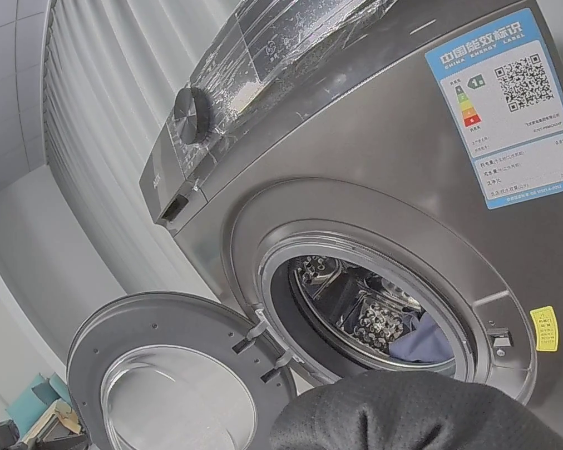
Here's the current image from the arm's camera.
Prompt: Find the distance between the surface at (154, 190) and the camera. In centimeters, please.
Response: Close to 48.1 cm.

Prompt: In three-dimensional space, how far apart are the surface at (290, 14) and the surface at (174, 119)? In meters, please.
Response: Approximately 0.188 m.

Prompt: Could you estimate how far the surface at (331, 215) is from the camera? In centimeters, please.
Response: The surface at (331, 215) sits about 27.7 cm away.

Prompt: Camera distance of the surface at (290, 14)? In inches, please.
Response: Maybe 7.5 in.

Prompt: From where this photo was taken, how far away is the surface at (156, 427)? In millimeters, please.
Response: 479 mm.

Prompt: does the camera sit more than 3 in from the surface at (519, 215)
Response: Yes

